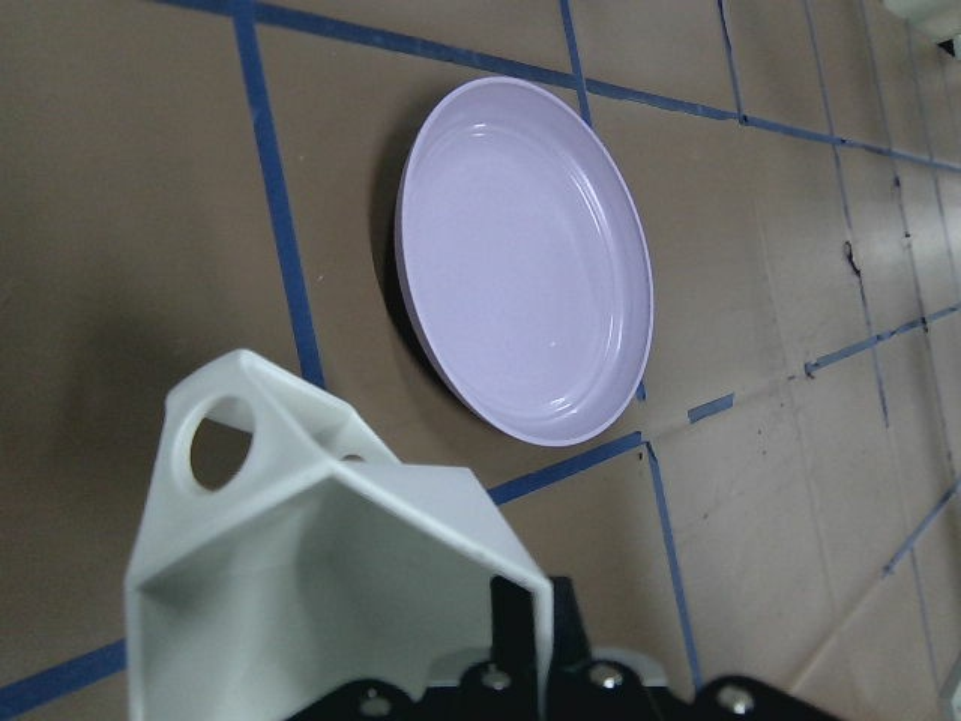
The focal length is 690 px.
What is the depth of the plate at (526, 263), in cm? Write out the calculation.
Real size: about 19.4 cm
Opposite edges: (477, 82), (568, 443)
Size in the image = sqrt((568 - 477)^2 + (443 - 82)^2) = 372 px
Distance from the camera = focal length * real size / size in the image = 690 * 19.4 / 372 = 36.0 cm
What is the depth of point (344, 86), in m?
0.324
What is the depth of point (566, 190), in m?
0.425
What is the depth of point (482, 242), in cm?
36.9
